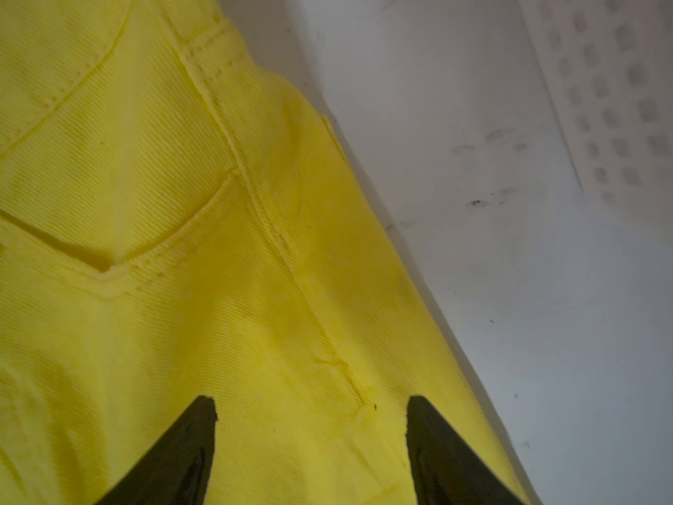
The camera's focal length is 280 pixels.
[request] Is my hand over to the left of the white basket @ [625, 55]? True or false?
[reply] True
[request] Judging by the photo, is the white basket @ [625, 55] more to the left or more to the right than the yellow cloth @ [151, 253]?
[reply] Right
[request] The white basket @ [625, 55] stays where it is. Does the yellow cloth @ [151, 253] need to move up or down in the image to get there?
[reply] Up
